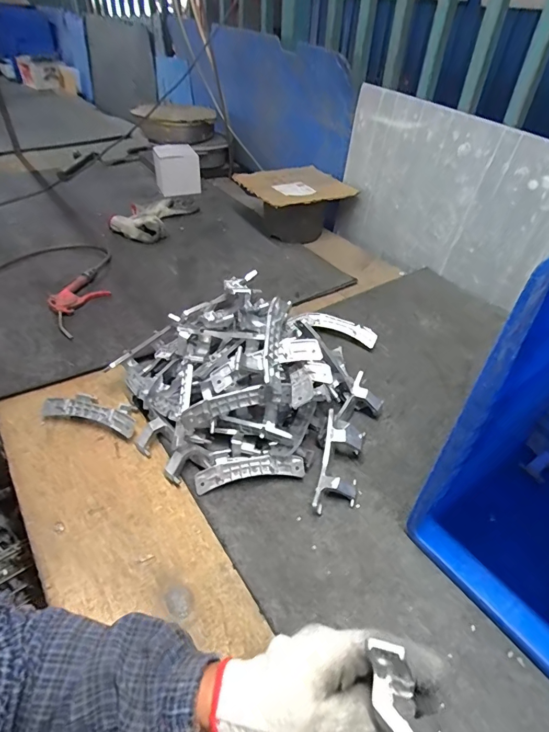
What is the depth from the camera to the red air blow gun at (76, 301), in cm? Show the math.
Edge pixels: (58, 328), (110, 292)
Real size parallel to the image plane ≈ 13.7 cm
Size in the image = √((110 - 58)² + (328 - 292)²) = 63 px
Focal length ≈ 410 px
Depth = focal length × real size / size in the image = 410 × 13.7 / 63 = 89.2 cm
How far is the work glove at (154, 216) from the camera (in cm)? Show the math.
Edge pixels: (108, 227), (199, 208)
Real size parallel to the image plane ≈ 27.6 cm
Size in the image = √((199 - 108)² + (227 - 208)²) = 93 px
Depth = focal length × real size / size in the image = 410 × 27.6 / 93 = 121.7 cm
